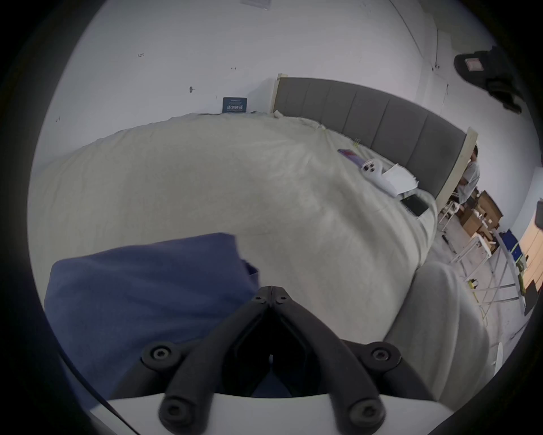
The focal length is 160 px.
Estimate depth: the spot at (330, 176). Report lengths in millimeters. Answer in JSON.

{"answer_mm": 340}

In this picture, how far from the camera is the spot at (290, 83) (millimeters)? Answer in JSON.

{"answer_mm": 778}

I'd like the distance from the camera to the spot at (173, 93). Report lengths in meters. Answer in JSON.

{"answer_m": 0.648}

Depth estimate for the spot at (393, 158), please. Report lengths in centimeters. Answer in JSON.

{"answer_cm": 46.1}

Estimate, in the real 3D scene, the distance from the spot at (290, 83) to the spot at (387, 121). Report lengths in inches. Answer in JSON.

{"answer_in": 26.7}

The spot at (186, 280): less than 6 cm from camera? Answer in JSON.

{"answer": false}

